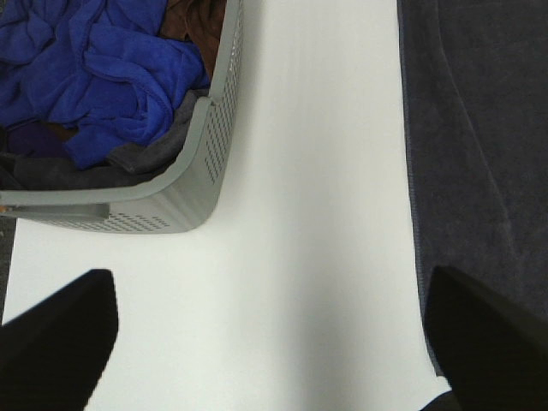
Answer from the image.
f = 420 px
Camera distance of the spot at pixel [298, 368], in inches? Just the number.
16
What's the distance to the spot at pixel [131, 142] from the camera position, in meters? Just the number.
0.41
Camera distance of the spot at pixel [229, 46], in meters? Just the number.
0.35
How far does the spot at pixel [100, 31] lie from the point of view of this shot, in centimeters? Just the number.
44
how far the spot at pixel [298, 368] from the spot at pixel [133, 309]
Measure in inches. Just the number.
7
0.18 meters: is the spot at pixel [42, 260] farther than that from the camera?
Yep
